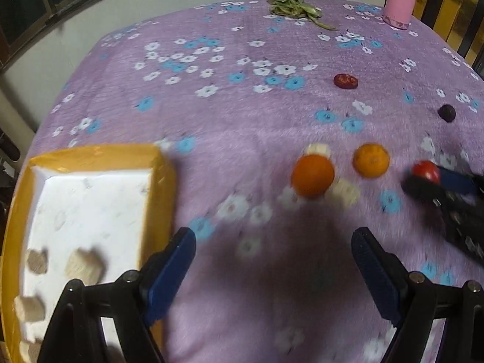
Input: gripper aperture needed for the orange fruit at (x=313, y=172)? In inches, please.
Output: 1.2 inches
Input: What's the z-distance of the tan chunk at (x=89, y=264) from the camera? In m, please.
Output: 0.124 meters
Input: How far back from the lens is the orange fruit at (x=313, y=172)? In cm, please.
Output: 15.7 centimeters
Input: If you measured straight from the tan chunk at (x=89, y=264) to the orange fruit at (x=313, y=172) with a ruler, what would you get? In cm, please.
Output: 19.4 centimeters
